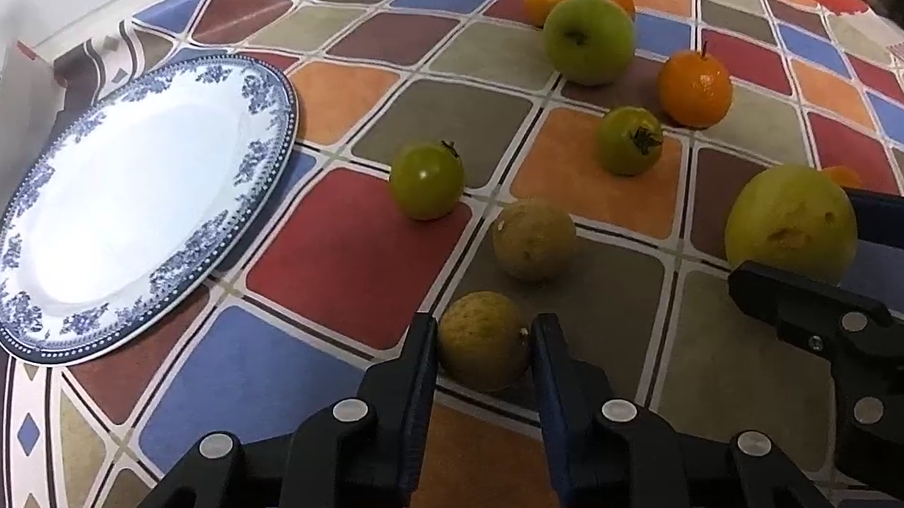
Question: What's the camera depth reading for the patterned table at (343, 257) in millimetres?
Answer: 161

Question: Verify: width of the small brownish-yellow fruit > 51 mm? Answer yes or no.
Answer: no

Question: I'm trying to figure out if the green apple or the small brownish-yellow fruit is closer to the camera. Which?
Answer: small brownish-yellow fruit

